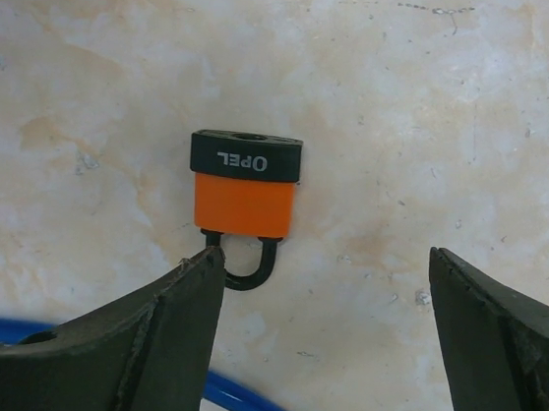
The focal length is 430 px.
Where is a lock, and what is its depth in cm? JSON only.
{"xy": [244, 163], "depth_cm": 17.1}
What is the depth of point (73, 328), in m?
0.081
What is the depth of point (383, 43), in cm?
18.3
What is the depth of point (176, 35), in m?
0.185
